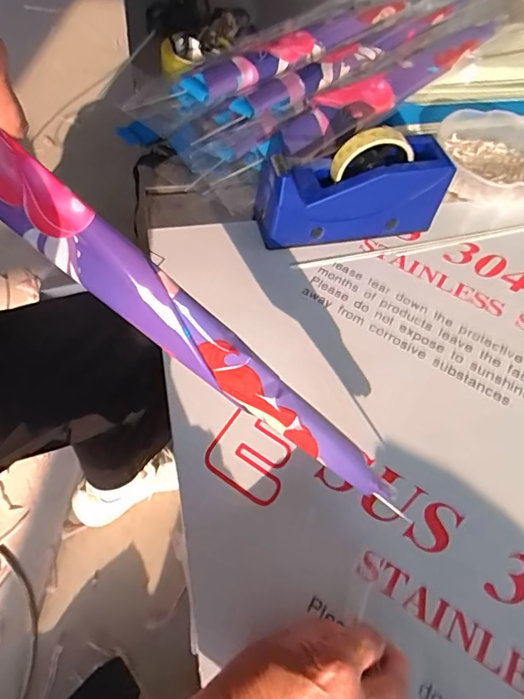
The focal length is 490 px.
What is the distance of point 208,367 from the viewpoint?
0.347 metres

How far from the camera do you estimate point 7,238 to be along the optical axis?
102.3 cm

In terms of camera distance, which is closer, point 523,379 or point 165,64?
point 523,379

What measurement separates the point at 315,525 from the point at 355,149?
0.365 m

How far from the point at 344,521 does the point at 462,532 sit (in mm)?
97

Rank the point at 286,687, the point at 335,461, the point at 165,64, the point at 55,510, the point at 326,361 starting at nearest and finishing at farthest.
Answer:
the point at 286,687
the point at 335,461
the point at 326,361
the point at 165,64
the point at 55,510

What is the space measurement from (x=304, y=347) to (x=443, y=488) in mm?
174

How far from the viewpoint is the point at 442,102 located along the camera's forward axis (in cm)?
75.9

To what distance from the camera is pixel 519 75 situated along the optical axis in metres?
0.787

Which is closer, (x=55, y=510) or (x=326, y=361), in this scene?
(x=326, y=361)

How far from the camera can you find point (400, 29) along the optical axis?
74.8cm

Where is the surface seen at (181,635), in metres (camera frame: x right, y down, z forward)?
(-0.125, 0.424, 0.768)

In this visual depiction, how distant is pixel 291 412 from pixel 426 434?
0.173 metres

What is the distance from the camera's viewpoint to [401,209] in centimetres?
55.0

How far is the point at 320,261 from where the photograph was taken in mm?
567

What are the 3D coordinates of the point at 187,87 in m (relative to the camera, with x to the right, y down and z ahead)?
(-0.100, -0.353, 0.618)

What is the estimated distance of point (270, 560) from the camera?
40.9 centimetres

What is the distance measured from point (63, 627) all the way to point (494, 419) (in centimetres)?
67.2

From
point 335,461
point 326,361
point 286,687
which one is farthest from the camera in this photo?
point 326,361

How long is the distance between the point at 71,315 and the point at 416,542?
0.363 m

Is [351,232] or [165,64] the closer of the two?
[351,232]

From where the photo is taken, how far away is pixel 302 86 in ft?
2.161

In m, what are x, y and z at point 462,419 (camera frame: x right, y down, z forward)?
(0.183, 0.061, 0.483)
